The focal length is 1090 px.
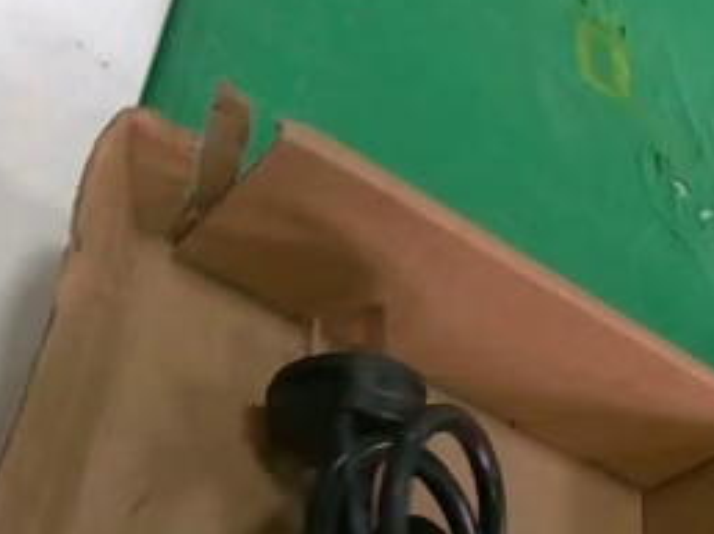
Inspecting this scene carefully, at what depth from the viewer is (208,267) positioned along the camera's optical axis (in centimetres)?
26.9

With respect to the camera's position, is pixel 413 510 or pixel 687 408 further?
pixel 687 408

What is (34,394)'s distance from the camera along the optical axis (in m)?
0.19

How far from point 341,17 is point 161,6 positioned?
65 mm

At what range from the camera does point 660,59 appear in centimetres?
48.8

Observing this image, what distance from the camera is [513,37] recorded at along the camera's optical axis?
16.64 inches

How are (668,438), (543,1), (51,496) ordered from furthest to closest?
(543,1) > (668,438) > (51,496)

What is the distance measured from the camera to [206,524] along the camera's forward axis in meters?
0.24

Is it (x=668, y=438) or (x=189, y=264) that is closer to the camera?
(x=189, y=264)

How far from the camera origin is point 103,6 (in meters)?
0.31

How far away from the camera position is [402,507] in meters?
0.23

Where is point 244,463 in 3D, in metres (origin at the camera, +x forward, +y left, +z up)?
(0.256, 0.026, -0.047)

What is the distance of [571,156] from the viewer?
0.41 metres

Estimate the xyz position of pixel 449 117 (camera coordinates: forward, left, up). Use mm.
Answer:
(374, -32, 51)

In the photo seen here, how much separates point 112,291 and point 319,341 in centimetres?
6.7

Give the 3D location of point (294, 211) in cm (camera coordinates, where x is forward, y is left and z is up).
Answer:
(25.3, 1.4, 1.2)

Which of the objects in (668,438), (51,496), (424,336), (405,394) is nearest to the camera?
(51,496)

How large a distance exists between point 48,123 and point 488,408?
0.462 feet

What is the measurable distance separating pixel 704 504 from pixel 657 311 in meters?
0.10

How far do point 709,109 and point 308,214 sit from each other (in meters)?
0.30

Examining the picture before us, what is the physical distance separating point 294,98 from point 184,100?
0.04 m

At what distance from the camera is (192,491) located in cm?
24.5

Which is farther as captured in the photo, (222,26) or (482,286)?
(222,26)
